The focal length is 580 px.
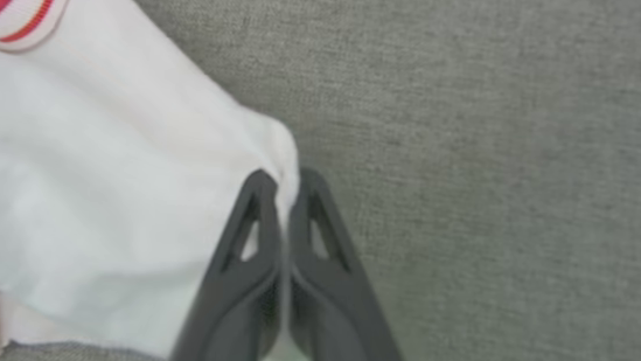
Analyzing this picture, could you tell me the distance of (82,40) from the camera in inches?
5.60

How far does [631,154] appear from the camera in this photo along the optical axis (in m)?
0.15

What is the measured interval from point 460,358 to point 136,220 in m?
0.09

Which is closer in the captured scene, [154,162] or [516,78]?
[154,162]

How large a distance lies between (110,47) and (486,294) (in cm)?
11.6

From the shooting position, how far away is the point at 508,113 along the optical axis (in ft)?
0.51

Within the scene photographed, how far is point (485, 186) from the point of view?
15.4cm

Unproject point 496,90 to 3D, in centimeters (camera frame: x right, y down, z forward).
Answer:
(4.7, -2.5, 15.6)

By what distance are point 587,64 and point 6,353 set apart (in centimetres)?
17.6

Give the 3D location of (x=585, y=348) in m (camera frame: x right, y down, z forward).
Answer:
(0.067, 0.043, 0.151)

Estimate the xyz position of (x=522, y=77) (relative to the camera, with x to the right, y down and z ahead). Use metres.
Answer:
(0.054, -0.028, 0.156)

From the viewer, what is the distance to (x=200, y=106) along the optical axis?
13.5cm

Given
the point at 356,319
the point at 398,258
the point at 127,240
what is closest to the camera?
the point at 356,319

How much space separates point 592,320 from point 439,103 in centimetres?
6.8

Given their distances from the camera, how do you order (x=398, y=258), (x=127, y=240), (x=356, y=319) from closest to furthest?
1. (x=356, y=319)
2. (x=127, y=240)
3. (x=398, y=258)

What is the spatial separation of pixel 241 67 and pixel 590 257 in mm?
105

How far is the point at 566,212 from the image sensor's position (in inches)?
6.06

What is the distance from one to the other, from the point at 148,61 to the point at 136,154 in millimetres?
25

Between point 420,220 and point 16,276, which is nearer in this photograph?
point 16,276

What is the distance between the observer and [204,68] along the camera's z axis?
0.506 feet

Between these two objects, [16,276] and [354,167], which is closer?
[16,276]

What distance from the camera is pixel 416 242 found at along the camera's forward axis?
153 mm

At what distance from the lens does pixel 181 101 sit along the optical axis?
0.446 feet
